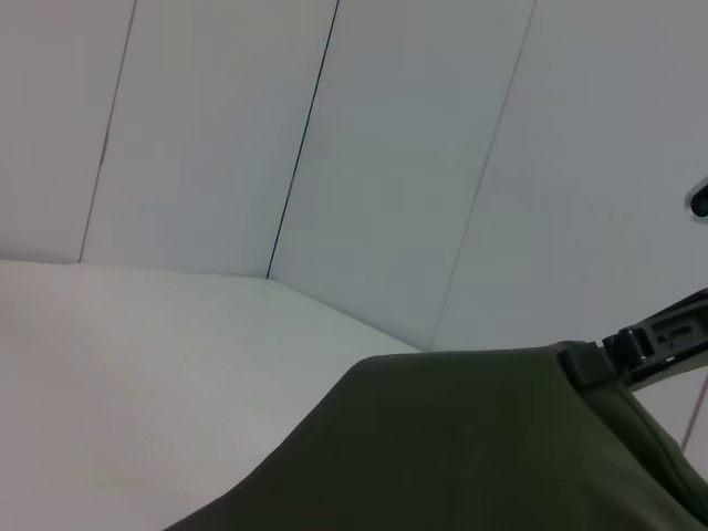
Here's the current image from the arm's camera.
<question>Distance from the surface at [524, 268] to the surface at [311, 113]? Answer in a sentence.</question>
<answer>The 3D distance between the surface at [311, 113] and the surface at [524, 268] comes to 0.52 meters.</answer>
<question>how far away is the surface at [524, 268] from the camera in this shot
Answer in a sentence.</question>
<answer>Relative to the camera, the surface at [524, 268] sits at a depth of 0.99 meters.</answer>
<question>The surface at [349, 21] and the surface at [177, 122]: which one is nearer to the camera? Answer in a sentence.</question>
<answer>When the surface at [349, 21] and the surface at [177, 122] are compared by distance to the camera, the closer is the surface at [177, 122].</answer>
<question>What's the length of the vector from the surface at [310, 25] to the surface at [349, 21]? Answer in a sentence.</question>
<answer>A string stretched from the surface at [310, 25] to the surface at [349, 21] would measure 0.07 meters.</answer>
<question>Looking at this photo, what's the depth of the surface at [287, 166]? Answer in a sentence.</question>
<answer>Looking through the camera, the surface at [287, 166] is about 1.27 meters away.</answer>
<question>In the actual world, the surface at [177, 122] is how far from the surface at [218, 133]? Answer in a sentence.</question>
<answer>Measured point to point, the surface at [177, 122] and the surface at [218, 133] are 0.08 meters apart.</answer>
